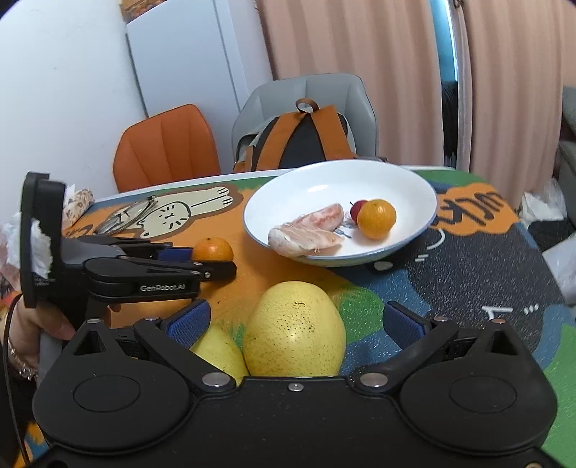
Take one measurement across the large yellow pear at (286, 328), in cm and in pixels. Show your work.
Real span ≈ 5.1 cm
Endpoints: (246, 328), (344, 328)
Span in the image = 344 - 246 = 98 px
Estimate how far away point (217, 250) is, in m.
0.25
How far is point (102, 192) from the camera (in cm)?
88.2
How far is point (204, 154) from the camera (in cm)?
99.0
